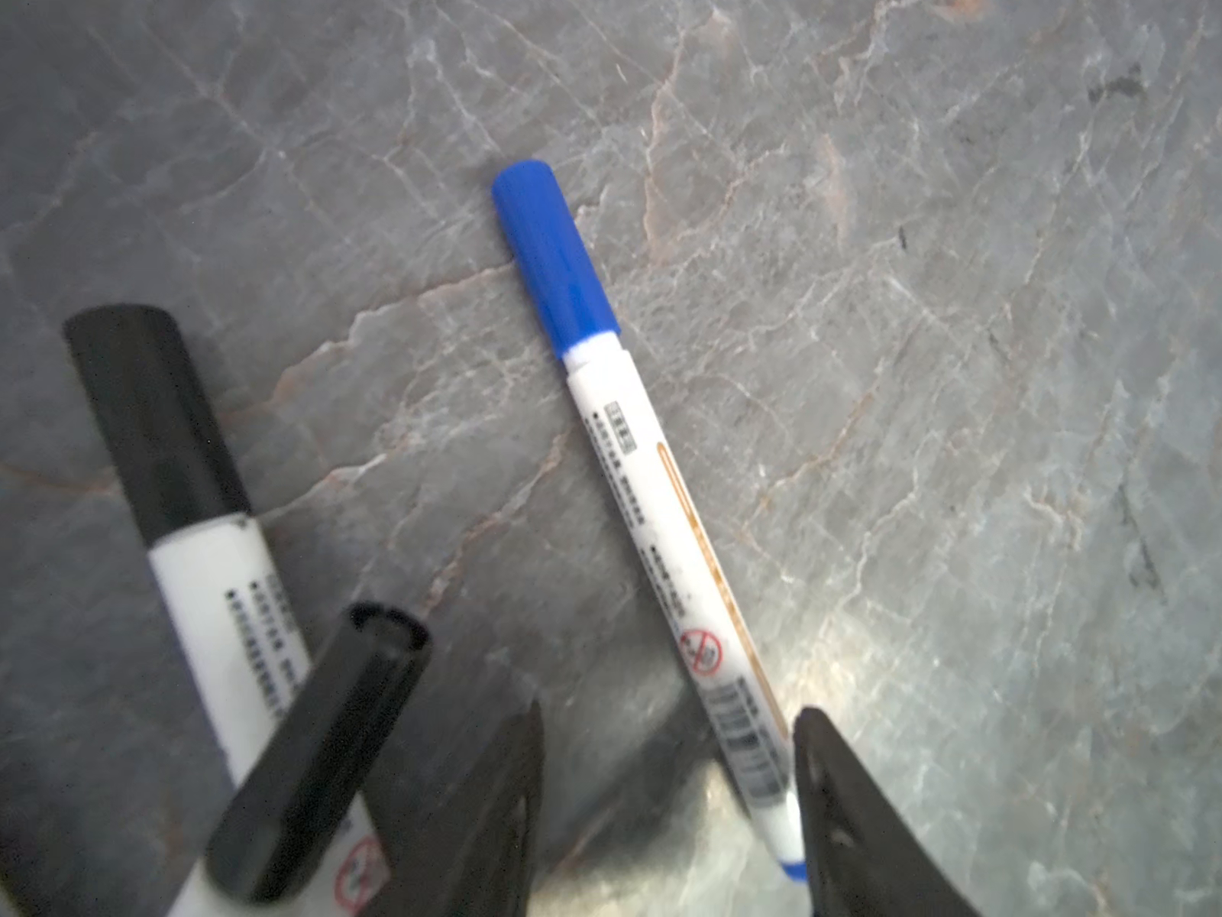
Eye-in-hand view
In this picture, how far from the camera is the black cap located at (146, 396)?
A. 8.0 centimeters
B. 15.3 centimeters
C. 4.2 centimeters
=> A.
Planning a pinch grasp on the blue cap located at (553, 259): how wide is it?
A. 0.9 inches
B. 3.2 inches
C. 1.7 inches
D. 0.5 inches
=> D.
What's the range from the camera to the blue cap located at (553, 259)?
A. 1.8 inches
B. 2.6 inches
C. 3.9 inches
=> C.
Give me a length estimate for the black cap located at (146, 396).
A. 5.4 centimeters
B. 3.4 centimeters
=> B.
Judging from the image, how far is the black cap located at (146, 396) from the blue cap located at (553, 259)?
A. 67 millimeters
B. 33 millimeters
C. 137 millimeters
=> A.
